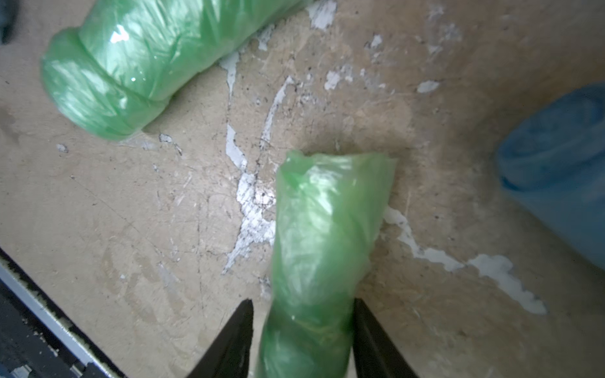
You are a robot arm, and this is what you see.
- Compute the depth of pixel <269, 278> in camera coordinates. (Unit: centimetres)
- The estimated depth of pixel <269, 278> from the camera is 11.1 cm.
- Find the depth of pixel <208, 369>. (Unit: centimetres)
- From the viewpoint of this photo, pixel <208, 369> is 6.0 cm away.
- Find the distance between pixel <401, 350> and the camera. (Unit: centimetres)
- The depth of pixel <401, 350> is 10.5 cm.
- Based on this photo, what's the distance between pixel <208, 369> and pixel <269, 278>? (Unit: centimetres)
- Pixel <269, 278> lies at a distance from pixel <208, 369> of about 5.2 cm.
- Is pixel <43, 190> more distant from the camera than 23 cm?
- No
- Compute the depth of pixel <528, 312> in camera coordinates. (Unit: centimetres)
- From the lens, pixel <528, 312> is about 9.4 cm away.
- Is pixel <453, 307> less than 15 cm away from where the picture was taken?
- Yes
